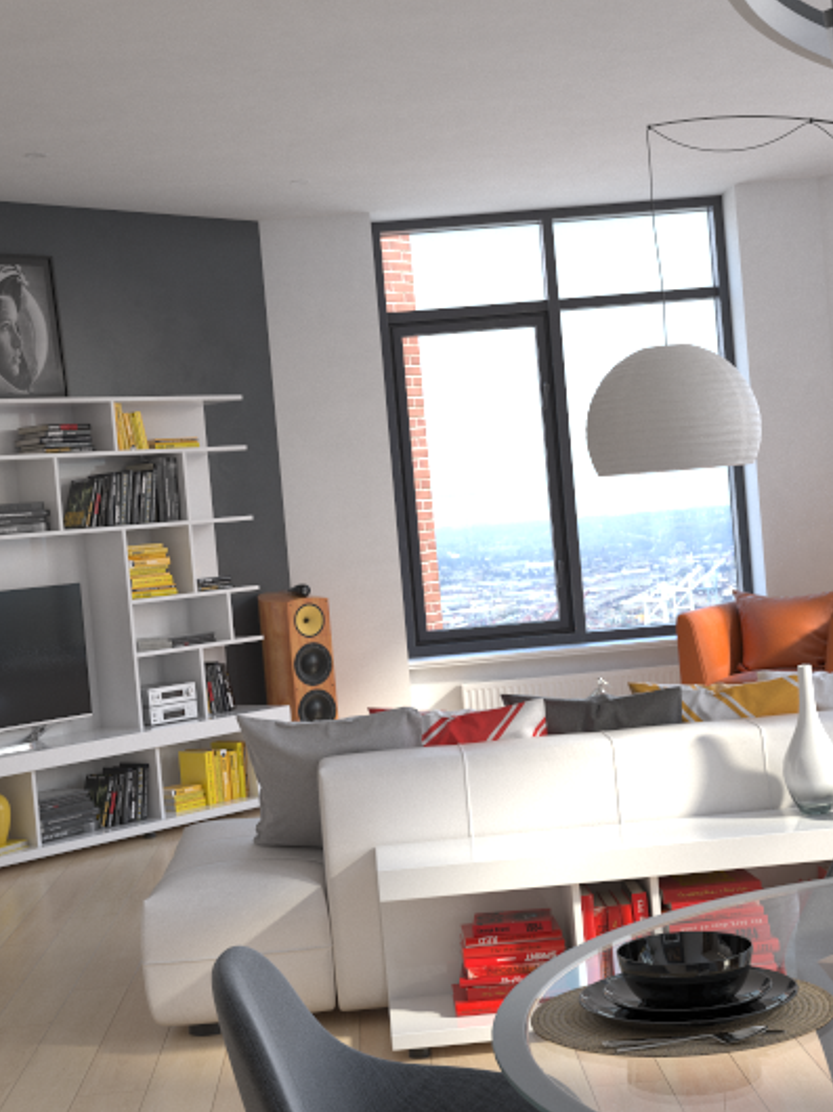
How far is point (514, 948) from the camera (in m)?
4.92
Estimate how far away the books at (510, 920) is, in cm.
493.1
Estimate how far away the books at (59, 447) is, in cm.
860.8
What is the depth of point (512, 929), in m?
4.93
